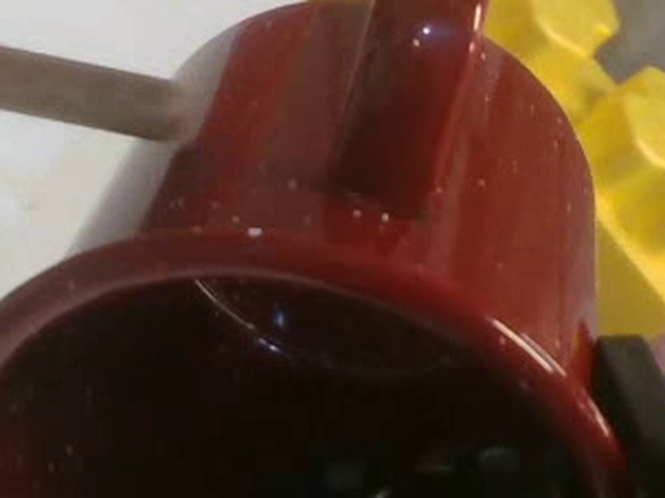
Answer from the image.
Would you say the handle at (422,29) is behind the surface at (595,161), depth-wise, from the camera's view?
No.
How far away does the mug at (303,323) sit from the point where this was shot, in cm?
Maybe 22.7 cm.
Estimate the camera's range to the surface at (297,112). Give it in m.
It's roughly 0.167 m from the lens.
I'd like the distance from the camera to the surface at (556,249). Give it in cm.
The camera is 16.5 cm from the surface at (556,249).
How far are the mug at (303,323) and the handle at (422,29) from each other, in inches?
3.6 in or so.
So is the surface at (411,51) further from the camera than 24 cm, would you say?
No.
